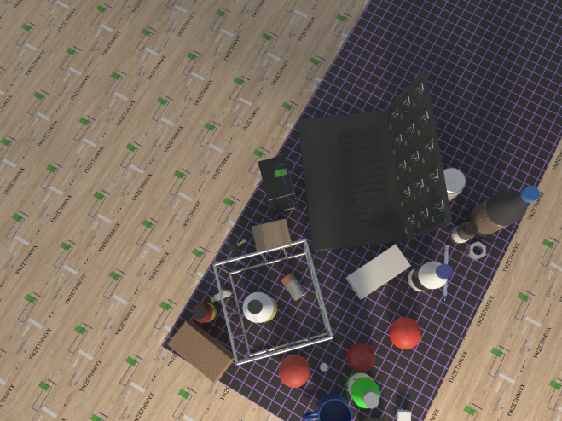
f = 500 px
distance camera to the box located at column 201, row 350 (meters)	1.14
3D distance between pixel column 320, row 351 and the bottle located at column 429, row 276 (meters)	0.33
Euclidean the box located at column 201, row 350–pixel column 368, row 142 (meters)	0.66
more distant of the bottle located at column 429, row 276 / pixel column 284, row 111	pixel column 284, row 111
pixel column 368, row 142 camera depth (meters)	1.29
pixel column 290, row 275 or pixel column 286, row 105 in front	pixel column 290, row 275
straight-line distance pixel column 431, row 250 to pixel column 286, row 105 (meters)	1.27
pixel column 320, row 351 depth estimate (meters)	1.20
